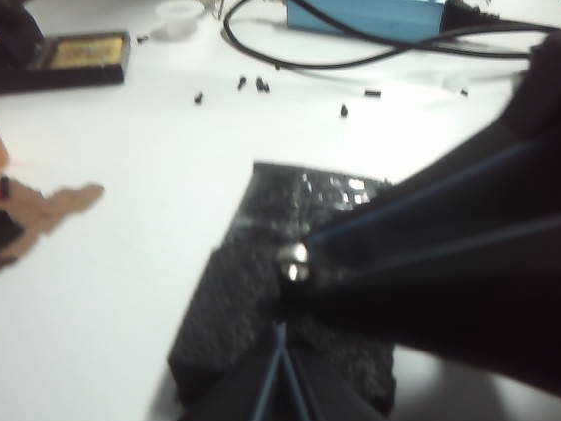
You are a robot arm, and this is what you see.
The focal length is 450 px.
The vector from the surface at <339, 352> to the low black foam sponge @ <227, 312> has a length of four centimetres.
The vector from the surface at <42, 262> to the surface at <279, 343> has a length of fifteen centimetres.
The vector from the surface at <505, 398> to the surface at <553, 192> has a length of nine centimetres.
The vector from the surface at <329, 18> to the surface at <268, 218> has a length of twenty centimetres.
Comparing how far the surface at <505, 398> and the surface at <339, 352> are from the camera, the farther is the surface at <505, 398>.
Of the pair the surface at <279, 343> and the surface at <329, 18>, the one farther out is the surface at <329, 18>.
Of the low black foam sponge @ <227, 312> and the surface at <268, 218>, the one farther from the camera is the surface at <268, 218>.
